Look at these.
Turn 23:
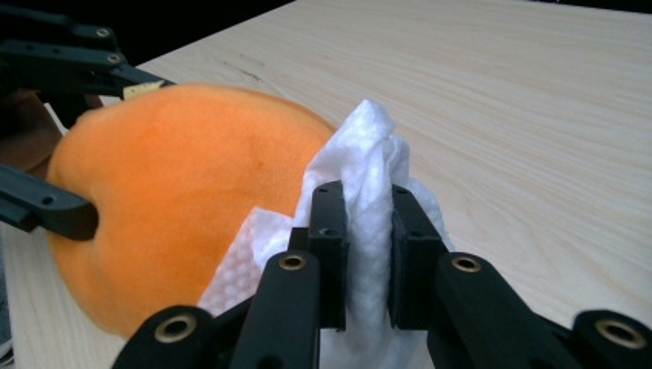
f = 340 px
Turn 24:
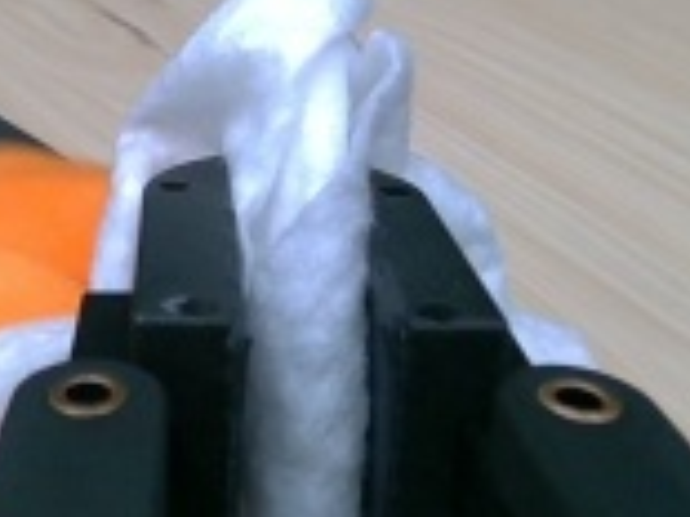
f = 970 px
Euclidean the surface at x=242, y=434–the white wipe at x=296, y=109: 3.1 cm.
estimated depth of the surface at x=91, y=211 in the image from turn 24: 13.0 cm.
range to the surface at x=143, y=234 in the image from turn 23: 11.5 cm.
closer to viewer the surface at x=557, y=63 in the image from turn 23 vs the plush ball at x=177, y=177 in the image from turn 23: The plush ball at x=177, y=177 in the image from turn 23.
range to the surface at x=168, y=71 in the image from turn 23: 44.0 cm.
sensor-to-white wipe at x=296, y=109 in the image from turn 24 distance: 9.4 cm.
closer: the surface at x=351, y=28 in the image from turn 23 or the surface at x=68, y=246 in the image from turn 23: The surface at x=68, y=246 in the image from turn 23.
